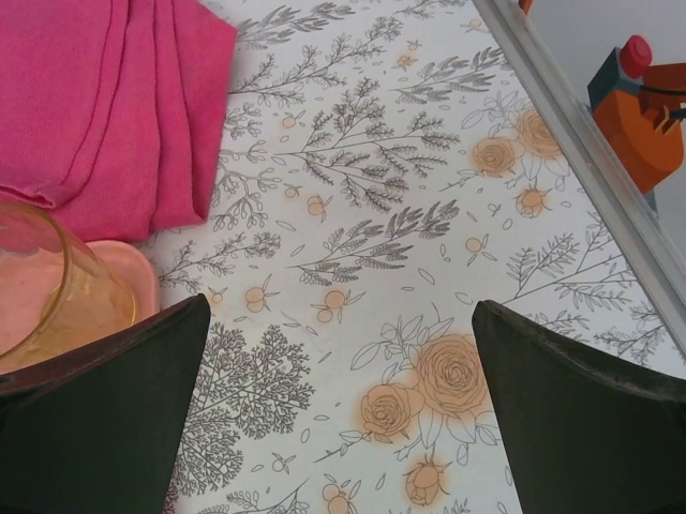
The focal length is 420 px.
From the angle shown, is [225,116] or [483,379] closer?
[483,379]

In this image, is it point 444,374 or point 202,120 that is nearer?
point 444,374

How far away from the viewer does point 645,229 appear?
10.06 inches

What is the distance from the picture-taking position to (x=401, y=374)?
23.1 centimetres

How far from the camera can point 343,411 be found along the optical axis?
0.740 ft

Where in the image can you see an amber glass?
(48, 284)

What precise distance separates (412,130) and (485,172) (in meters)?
0.056

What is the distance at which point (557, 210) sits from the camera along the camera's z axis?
26.0 centimetres

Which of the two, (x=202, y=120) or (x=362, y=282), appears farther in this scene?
(x=202, y=120)

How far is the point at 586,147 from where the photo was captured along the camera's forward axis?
0.277m

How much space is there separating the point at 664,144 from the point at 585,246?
0.096 metres

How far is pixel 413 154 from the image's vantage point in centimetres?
27.7

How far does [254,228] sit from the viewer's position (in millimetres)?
265

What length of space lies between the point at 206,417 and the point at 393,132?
210 millimetres

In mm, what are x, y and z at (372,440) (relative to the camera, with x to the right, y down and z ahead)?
(14, 97, 220)

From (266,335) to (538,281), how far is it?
16.1 centimetres

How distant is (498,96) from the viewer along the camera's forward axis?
291 millimetres

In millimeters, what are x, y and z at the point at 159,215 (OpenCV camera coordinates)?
(-111, -24, 250)
